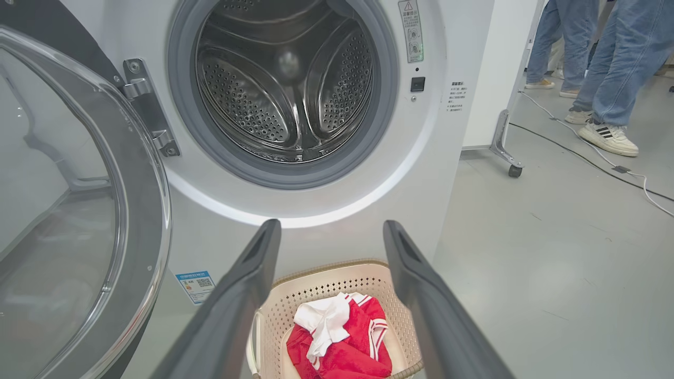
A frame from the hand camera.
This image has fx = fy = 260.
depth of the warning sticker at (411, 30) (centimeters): 33.6
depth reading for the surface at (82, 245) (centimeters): 21.9
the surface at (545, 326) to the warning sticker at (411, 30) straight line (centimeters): 63.2
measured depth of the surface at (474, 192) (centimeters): 90.3
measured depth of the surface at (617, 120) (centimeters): 108.5
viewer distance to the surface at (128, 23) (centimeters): 27.8
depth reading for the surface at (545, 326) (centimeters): 51.8
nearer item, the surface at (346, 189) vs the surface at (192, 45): surface at (192, 45)
